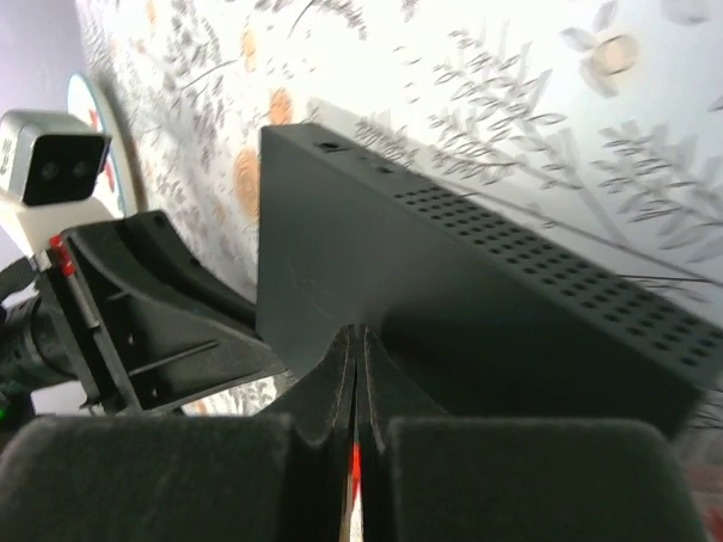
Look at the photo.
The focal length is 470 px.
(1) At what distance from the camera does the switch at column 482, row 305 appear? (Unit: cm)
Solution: around 11.4 centimetres
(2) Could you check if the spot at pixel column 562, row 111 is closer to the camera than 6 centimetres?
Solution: no
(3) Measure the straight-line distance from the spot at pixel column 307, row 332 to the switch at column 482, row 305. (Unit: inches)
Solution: around 3.3 inches
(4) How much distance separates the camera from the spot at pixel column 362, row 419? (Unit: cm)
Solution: around 7.9 centimetres
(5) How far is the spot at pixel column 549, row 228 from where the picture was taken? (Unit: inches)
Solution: around 4.8 inches
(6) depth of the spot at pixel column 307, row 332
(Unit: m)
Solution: around 0.180 metres
